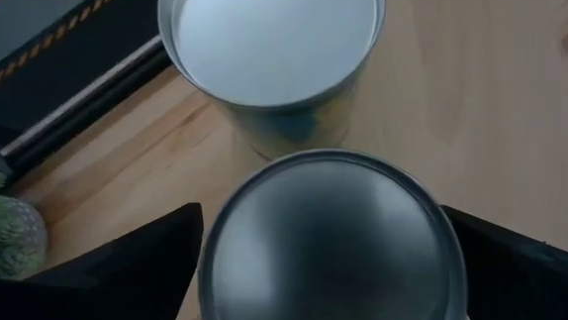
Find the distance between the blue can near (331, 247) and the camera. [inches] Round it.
About 3 inches.
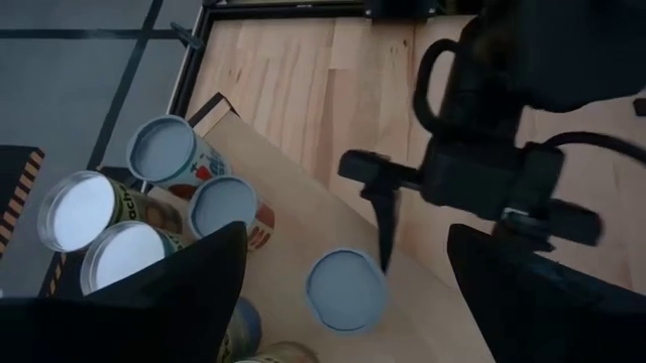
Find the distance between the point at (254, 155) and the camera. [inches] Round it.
About 14 inches.
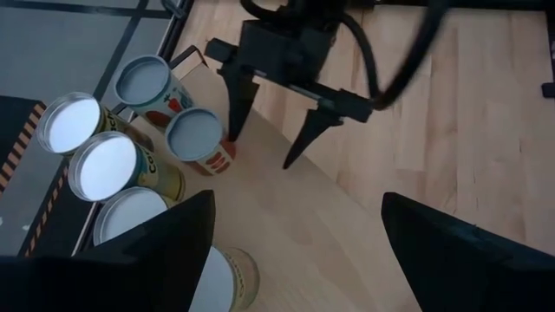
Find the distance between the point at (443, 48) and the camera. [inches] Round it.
About 21 inches.
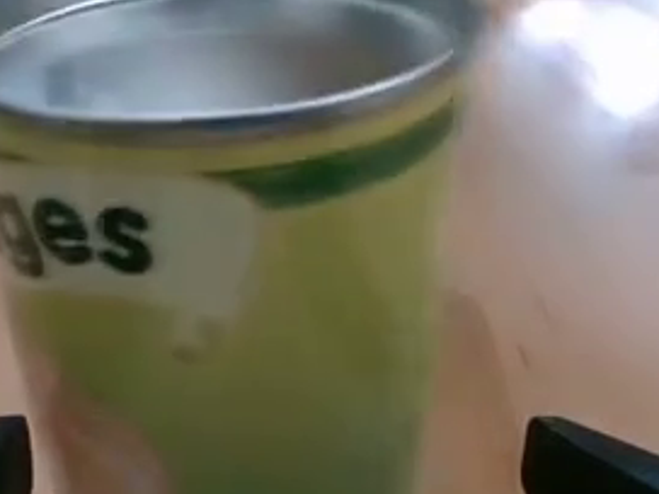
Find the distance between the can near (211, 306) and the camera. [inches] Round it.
About 3 inches.
